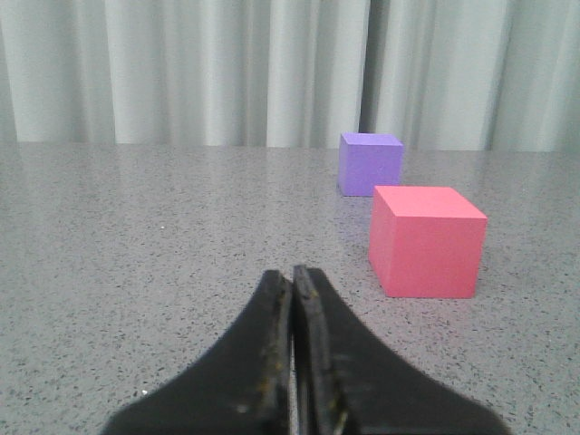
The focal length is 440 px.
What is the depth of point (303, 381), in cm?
9.7
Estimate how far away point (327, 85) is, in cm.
70.2
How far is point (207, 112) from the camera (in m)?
0.691
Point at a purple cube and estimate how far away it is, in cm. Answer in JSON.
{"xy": [369, 156], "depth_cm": 48.2}
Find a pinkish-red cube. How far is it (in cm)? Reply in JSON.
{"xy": [428, 231], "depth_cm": 28.9}
